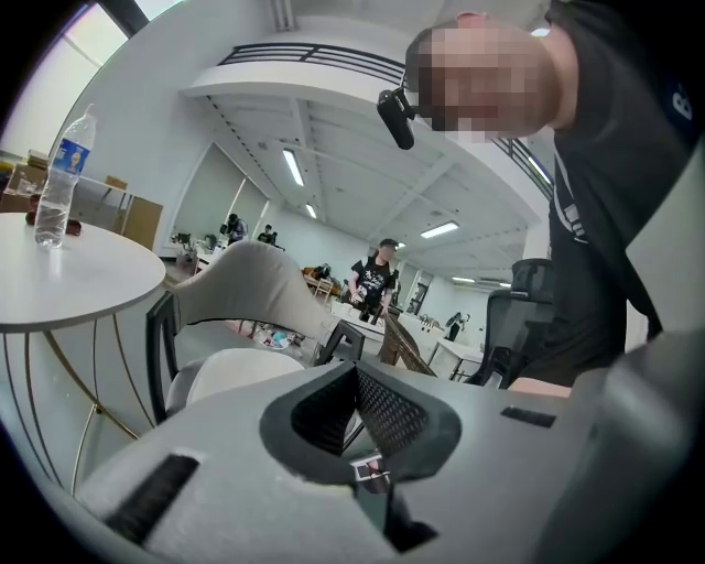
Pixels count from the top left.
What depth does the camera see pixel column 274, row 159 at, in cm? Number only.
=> 318.4
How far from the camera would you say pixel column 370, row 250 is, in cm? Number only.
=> 514.0
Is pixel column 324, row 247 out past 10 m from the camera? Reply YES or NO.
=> NO
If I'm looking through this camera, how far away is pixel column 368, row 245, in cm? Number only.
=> 509.2
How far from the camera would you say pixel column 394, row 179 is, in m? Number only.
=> 2.594
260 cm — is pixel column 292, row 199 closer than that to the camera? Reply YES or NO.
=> NO
